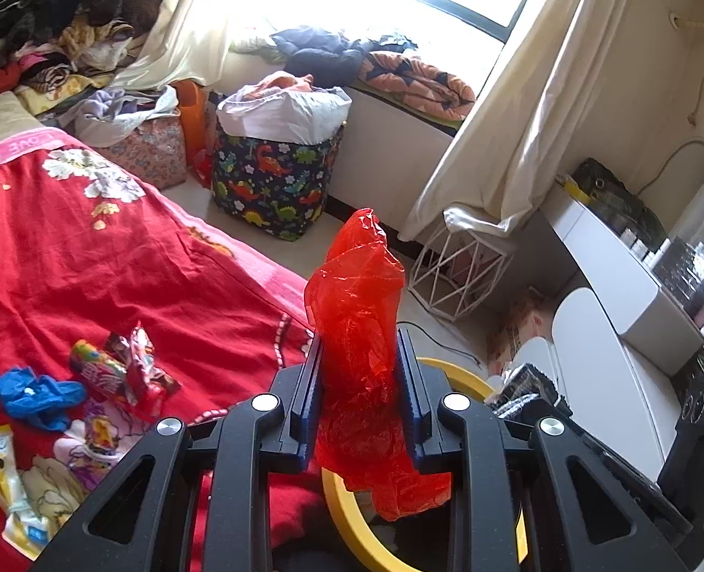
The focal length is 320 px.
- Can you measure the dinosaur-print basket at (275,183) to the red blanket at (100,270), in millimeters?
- 914 millimeters
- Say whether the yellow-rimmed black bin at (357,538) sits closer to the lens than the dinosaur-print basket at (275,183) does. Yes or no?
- yes
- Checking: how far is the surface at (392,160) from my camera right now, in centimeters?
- 135 centimeters
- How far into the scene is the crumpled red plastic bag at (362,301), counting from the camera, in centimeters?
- 9 centimeters
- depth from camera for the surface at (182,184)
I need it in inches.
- 52 inches
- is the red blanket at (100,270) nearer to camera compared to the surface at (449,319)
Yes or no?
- yes
